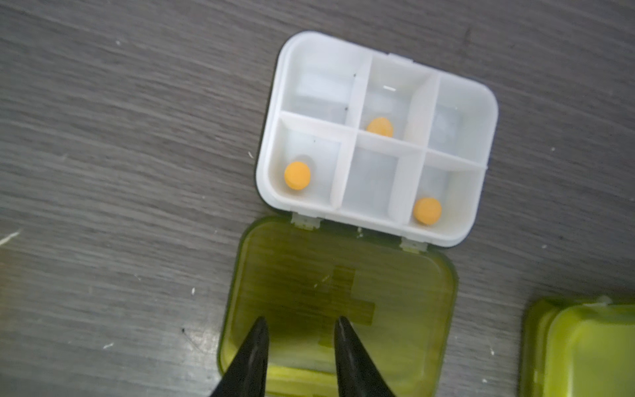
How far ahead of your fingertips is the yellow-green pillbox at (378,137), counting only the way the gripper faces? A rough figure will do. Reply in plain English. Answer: Along where the gripper points, the separation between its tips and the yellow-green pillbox at (378,137) is 0.03 m.
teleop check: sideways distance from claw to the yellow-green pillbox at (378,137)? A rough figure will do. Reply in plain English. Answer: Compared with the fingertips, the yellow-green pillbox at (378,137) sits off to the side by 0.03 m right.
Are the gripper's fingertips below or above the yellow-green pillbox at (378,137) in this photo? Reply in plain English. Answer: The gripper's fingertips appear below the yellow-green pillbox at (378,137) in the photo.
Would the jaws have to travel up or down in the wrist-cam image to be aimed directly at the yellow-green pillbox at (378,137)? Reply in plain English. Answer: As shown by the wrist cam, the gripper reaches the yellow-green pillbox at (378,137) in aim by moving up.
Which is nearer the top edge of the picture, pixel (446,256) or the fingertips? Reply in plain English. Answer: Pixel (446,256) is nearer the top of the picture than the fingertips.
